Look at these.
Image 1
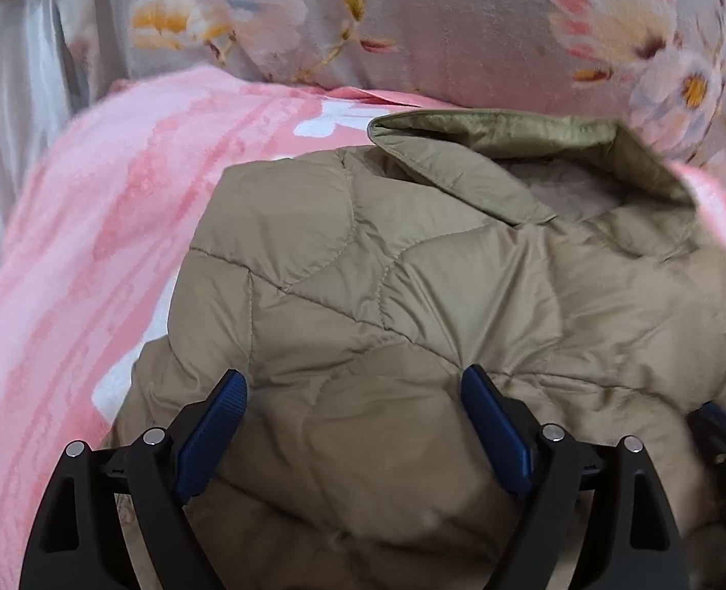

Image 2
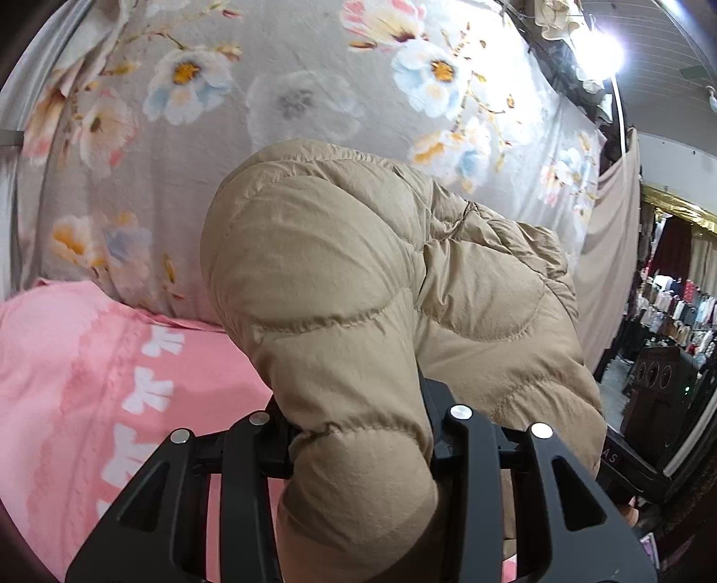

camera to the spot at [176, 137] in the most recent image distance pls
34 centimeters
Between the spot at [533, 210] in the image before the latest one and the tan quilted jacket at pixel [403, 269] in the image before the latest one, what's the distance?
10 centimeters
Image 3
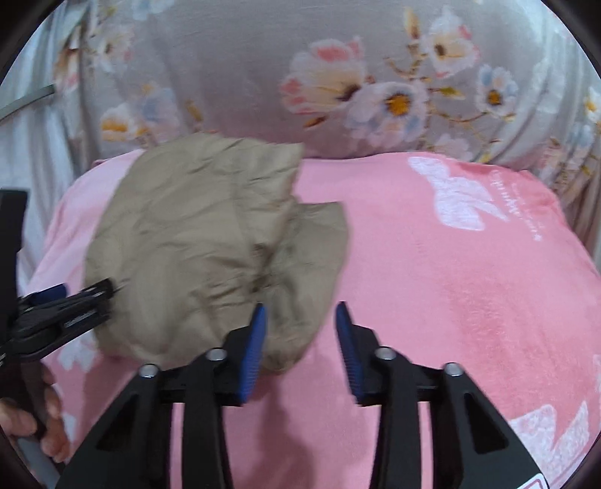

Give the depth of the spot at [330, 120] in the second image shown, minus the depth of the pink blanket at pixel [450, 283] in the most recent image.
17 centimeters
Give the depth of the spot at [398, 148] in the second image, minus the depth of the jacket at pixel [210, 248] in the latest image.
32 centimeters
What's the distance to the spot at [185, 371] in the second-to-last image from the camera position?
45 centimeters
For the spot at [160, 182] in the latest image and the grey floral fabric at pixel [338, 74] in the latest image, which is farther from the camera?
the grey floral fabric at pixel [338, 74] in the latest image
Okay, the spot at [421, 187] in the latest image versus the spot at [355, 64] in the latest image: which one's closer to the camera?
the spot at [355, 64] in the latest image
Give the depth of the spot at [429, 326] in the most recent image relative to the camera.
22 centimeters
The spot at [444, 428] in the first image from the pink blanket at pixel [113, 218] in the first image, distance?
30 centimeters
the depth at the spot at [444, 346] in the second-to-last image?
14 centimeters
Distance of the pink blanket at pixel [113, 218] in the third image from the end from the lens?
21 centimeters
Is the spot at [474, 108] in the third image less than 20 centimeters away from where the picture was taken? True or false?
false
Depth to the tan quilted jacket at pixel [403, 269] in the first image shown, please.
13 centimeters
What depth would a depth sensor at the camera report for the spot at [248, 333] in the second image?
8 centimeters
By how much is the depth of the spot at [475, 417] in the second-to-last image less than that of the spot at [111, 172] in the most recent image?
35 centimeters
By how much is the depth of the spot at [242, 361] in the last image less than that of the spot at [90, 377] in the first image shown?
6 centimeters
